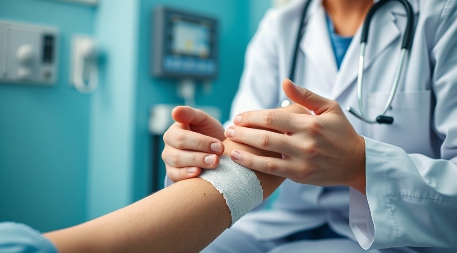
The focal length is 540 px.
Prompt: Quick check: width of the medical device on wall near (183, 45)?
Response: About 0.32 meters

